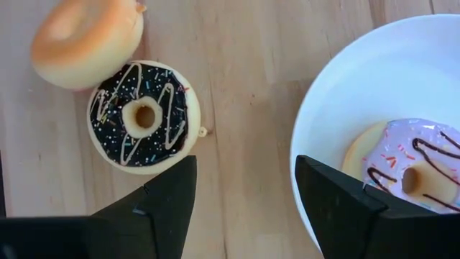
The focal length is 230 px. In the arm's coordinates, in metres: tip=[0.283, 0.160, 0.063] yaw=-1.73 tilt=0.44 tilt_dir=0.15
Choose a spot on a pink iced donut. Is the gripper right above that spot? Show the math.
Pink iced donut: pixel (410, 173)
Going straight down, the gripper lands at: (255, 157)
Offset right in the picture ≈ 0.099 m
Offset up in the picture ≈ -0.007 m
Picture right, in the arm's axes = (cos(yaw), sin(yaw)) = (cos(-1.73), sin(-1.73)) = (-0.159, -0.987)
Picture up, in the arm's axes = (-sin(yaw), cos(yaw)) = (0.987, -0.159)
Move = offset right × picture right + offset up × picture up = 0.099 × (-0.159, -0.987) + (-0.007) × (0.987, -0.159) = (-0.023, -0.097) m
New position = tip + move = (0.283, 0.160) + (-0.023, -0.097) = (0.260, 0.063) m
Length of the move = √((-0.023)² + (-0.097)²) = 0.100 m
Lined up (within 0.02 m)? 0.100 ≥ 0.02, so no
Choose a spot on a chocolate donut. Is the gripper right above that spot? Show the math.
Chocolate donut: pixel (144, 116)
Going straight down, the gripper lands at: (255, 157)
Offset right in the picture ≈ -0.083 m
Offset up in the picture ≈ 0.030 m
Picture right, in the arm's axes = (cos(yaw), sin(yaw)) = (cos(-1.73), sin(-1.73)) = (-0.159, -0.987)
Picture up, in the arm's axes = (-sin(yaw), cos(yaw)) = (0.987, -0.159)
Move = offset right × picture right + offset up × picture up = -0.083 × (-0.159, -0.987) + 0.030 × (0.987, -0.159) = (0.043, 0.077) m
New position = tip + move = (0.283, 0.160) + (0.043, 0.077) = (0.326, 0.237) m
Length of the move = √(0.043² + 0.077²) = 0.088 m
Lined up (within 0.02 m)? 0.088 ≥ 0.02, so no
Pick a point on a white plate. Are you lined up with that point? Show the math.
White plate: pixel (359, 93)
Going straight down, the gripper lands at: (255, 157)
Offset right in the picture ≈ 0.077 m
Offset up in the picture ≈ 0.049 m
Picture right, in the arm's axes = (cos(yaw), sin(yaw)) = (cos(-1.73), sin(-1.73)) = (-0.159, -0.987)
Picture up, in the arm's axes = (-sin(yaw), cos(yaw)) = (0.987, -0.159)
Move = offset right × picture right + offset up × picture up = 0.077 × (-0.159, -0.987) + 0.049 × (0.987, -0.159) = (0.036, -0.084) m
New position = tip + move = (0.283, 0.160) + (0.036, -0.084) = (0.319, 0.076) m
Length of the move = √(0.036² + (-0.084)²) = 0.091 m
Lined up (within 0.02 m)? 0.091 ≥ 0.02, so no
